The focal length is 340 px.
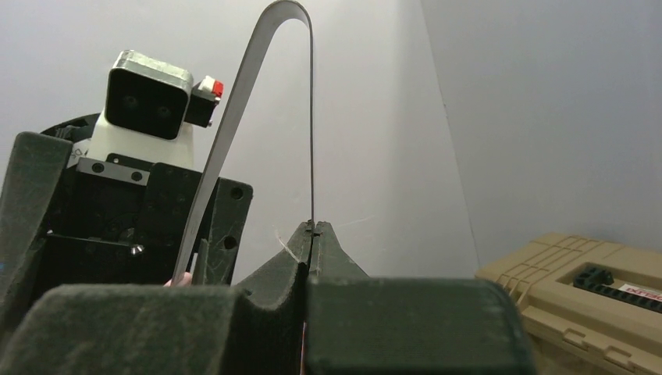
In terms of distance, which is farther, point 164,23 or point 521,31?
point 521,31

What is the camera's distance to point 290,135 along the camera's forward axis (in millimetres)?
665

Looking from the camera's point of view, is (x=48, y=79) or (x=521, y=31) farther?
(x=521, y=31)

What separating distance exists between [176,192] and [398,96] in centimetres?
65.4

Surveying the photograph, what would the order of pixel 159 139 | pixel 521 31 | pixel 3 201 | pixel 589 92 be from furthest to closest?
pixel 521 31 → pixel 589 92 → pixel 159 139 → pixel 3 201

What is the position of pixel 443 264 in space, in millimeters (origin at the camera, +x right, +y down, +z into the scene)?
(279, 183, 840)

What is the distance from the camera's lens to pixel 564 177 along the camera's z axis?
0.639 metres

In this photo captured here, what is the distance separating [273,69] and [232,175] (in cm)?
21.7

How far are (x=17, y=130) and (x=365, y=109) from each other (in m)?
0.600

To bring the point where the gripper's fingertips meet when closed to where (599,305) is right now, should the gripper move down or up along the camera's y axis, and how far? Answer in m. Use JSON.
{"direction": "down", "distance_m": 0.129}

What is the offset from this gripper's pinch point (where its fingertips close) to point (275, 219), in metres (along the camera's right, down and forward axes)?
(-0.102, 0.039, 0.509)

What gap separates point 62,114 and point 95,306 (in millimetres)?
653

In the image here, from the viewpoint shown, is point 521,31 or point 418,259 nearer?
point 521,31

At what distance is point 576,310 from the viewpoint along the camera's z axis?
443 mm

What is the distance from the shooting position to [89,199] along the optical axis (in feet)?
0.603

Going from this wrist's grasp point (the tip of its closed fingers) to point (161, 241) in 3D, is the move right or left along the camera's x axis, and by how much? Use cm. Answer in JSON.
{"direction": "left", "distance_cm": 9.0}

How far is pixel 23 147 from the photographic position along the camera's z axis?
15.8 cm

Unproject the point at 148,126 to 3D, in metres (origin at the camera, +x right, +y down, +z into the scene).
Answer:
(-0.112, -0.039, 0.206)

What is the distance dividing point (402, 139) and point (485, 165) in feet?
0.671

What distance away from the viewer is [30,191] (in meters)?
0.151

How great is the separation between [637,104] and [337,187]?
1.691 feet

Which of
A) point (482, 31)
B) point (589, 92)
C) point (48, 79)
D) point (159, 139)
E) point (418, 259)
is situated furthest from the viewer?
point (418, 259)

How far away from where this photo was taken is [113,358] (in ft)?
0.096

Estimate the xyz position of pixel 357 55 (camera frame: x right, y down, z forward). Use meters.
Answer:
(0.056, -0.289, 0.722)

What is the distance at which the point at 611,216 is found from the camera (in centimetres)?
58.8

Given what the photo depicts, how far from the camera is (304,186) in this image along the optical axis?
68.1cm

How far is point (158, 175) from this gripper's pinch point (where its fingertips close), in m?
0.107
